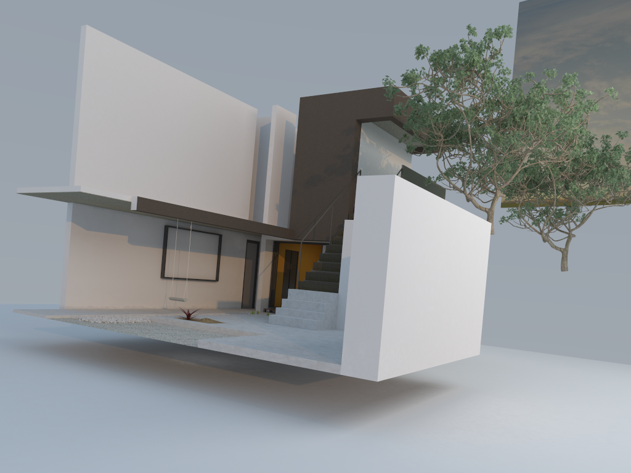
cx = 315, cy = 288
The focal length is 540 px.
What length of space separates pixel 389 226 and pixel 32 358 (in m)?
6.65

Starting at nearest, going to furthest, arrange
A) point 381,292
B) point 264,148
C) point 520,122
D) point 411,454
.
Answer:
point 411,454
point 381,292
point 520,122
point 264,148

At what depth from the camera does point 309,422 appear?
6.60 metres

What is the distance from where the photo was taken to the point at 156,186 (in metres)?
12.9

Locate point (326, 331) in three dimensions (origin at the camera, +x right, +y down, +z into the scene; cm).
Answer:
(21, 84, 1056)

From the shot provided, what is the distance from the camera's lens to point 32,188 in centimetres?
1001

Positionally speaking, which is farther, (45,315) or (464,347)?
(45,315)

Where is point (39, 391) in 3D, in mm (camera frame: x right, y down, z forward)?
(-3565, 1336, 7018)

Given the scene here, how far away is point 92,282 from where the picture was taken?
38.2 feet

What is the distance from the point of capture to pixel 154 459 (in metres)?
4.91

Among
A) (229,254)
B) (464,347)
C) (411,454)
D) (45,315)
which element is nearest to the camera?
(411,454)

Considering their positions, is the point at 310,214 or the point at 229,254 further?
the point at 229,254

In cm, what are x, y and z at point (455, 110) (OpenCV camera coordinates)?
(280, -356, 1092)

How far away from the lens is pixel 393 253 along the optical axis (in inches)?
247

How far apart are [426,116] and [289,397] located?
6.54 m

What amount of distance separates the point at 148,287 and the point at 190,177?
304 cm

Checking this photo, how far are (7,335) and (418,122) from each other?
9759 millimetres

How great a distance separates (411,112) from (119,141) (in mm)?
6571

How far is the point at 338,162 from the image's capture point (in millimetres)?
13708

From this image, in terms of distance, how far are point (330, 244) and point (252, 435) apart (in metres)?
7.53

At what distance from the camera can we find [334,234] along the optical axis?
13.7m

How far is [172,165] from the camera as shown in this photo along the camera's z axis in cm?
1325

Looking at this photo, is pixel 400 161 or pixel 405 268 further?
pixel 400 161
